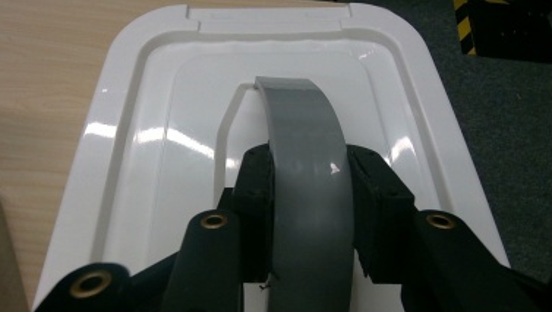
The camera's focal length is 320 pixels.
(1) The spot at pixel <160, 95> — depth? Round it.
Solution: Depth: 0.16 metres.
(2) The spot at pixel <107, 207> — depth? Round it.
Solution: Depth: 0.12 metres.
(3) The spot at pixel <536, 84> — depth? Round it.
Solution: Depth: 1.10 metres.
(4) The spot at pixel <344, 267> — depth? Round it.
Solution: Depth: 0.08 metres.
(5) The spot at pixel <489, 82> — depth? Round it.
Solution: Depth: 1.10 metres.
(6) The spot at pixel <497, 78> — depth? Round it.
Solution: Depth: 1.11 metres.
